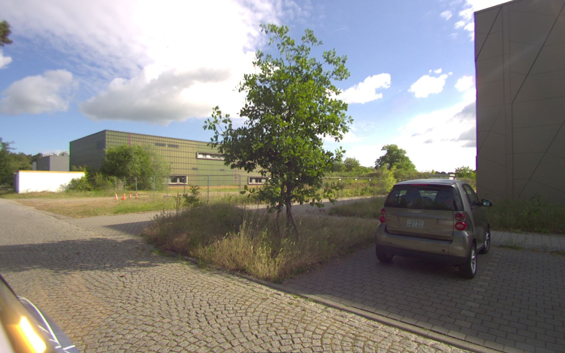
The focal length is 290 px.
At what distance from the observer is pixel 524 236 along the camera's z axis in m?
7.41

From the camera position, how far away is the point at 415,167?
77420mm

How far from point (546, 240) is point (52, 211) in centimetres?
2069

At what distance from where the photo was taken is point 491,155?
48.8ft

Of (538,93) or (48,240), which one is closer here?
(48,240)

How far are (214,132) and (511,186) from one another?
15.0 meters

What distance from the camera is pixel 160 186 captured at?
4052 centimetres

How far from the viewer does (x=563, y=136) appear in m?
13.1

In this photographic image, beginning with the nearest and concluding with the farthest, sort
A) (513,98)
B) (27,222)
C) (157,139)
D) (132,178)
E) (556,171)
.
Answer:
(27,222)
(556,171)
(513,98)
(132,178)
(157,139)

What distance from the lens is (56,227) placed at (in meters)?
10.1

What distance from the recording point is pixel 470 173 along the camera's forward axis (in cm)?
7903

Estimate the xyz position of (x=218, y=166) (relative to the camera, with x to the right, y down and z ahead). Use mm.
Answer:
(-13882, -2117, 68625)

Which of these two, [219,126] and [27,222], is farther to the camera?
[27,222]

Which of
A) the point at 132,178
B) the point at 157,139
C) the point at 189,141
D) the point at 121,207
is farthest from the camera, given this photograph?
the point at 189,141

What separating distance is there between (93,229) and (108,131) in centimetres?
4852

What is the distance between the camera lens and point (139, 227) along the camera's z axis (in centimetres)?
1006

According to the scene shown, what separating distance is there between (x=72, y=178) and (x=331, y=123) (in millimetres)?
38142

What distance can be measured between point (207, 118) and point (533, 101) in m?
15.6

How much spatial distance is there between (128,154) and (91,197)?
12.2 metres

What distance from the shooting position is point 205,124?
20.5 feet

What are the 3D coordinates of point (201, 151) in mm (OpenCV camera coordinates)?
(-17006, -5321, 65299)

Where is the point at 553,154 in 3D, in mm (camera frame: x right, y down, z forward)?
(12498, -914, 13343)

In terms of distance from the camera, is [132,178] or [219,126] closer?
[219,126]
